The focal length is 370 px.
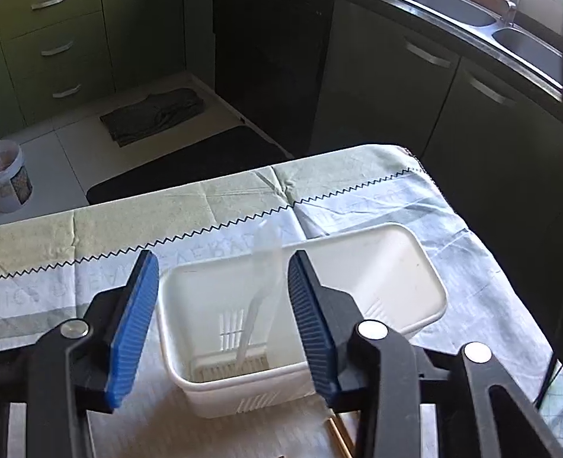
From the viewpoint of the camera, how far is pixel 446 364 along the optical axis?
82mm

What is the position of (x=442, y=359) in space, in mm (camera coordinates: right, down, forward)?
(42, 34, 83)

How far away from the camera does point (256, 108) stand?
146.3cm

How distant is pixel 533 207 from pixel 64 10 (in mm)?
1746

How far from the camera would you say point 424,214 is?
0.438 meters

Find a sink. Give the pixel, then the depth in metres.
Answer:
(451,3), 0.964 metres

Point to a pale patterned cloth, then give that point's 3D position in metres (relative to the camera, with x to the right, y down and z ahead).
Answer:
(166, 222), at (-0.124, -0.005, 0.383)

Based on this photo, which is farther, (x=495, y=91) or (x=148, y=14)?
(x=148, y=14)

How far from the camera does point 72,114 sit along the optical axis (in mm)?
1486

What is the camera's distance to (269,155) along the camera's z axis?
4.940 feet

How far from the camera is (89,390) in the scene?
0.064 meters

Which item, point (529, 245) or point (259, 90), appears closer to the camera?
point (529, 245)

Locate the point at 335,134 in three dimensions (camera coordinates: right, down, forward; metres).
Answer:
(0.184, -0.309, 1.183)

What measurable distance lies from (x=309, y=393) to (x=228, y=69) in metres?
1.456

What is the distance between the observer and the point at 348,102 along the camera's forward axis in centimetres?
106.3

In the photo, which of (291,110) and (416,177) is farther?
(291,110)

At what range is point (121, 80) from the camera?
153.8 cm

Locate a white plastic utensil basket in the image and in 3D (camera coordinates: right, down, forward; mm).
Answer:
[415, 276], at (78, 29, 201)

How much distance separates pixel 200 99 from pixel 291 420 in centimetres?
170.7

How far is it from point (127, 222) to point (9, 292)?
0.156 meters

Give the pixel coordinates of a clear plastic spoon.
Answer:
(262, 288)
